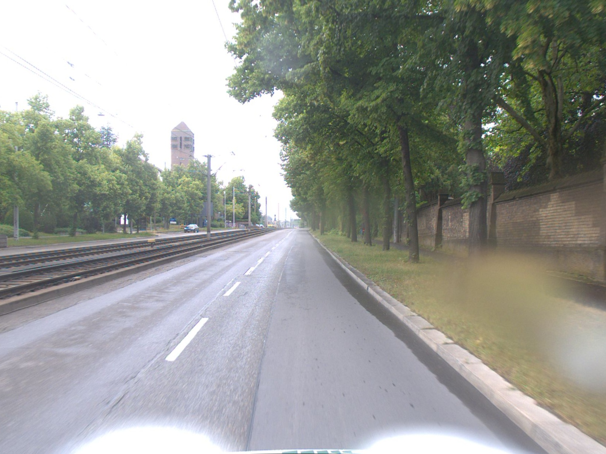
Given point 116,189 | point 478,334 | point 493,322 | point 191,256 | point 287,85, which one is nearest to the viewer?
point 478,334

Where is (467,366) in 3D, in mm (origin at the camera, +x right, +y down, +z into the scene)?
(1685, 1365, 6275)

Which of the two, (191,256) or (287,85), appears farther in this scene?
(191,256)

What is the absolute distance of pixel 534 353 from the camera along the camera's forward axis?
6272 millimetres

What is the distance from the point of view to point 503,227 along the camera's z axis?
2247cm

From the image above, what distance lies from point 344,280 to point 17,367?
450 inches

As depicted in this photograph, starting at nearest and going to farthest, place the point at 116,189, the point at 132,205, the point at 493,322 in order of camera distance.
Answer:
the point at 493,322
the point at 116,189
the point at 132,205

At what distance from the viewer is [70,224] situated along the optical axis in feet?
224

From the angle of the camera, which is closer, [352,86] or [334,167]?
[352,86]

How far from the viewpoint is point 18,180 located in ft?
142

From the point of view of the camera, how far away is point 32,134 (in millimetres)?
46424

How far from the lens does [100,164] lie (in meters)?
57.5

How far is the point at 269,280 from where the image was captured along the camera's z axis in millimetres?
16490

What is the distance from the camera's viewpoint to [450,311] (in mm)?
9256

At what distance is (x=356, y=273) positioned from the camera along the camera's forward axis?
17606 millimetres

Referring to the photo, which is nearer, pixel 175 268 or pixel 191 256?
pixel 175 268

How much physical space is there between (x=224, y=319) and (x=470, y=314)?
3.78 m

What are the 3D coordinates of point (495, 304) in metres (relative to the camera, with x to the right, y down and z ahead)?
(3.20, 1.23, 10.19)

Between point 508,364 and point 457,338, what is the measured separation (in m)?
1.50

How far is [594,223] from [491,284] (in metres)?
4.25

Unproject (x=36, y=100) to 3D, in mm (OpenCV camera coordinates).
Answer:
(-21304, -9664, 48714)

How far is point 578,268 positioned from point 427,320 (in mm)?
8794

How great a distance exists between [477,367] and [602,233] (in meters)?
10.0
